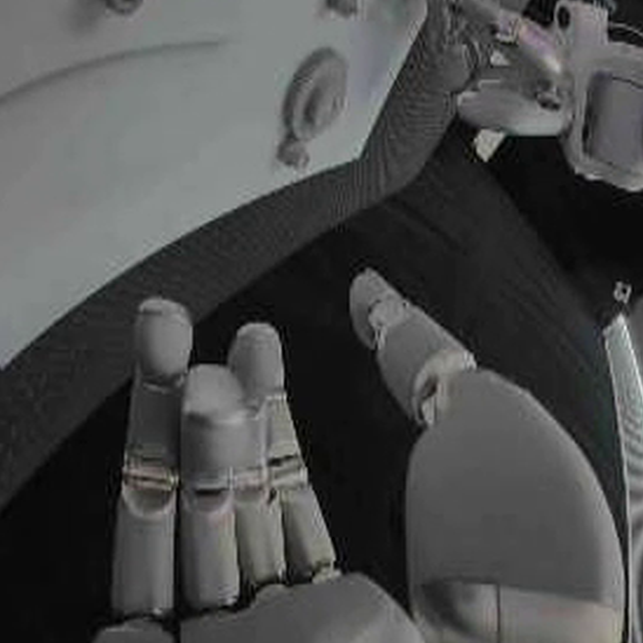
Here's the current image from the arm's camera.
1. camera-to-point (149, 271) minus camera-to-point (200, 80)? (Unit: centimetres) Answer in JSON.
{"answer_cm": 7.0}
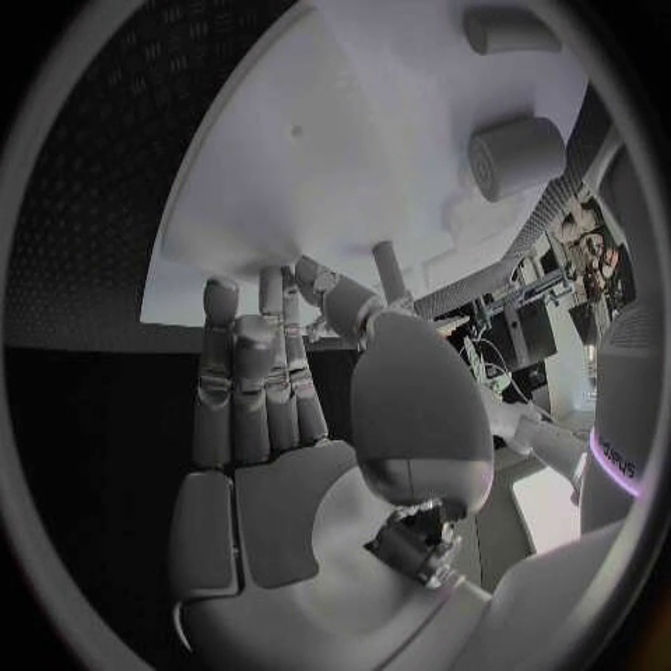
2. camera-to-point (239, 276) minus camera-to-point (280, 215)? (Unit: centimetres) Answer in JSON.
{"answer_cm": 3.5}
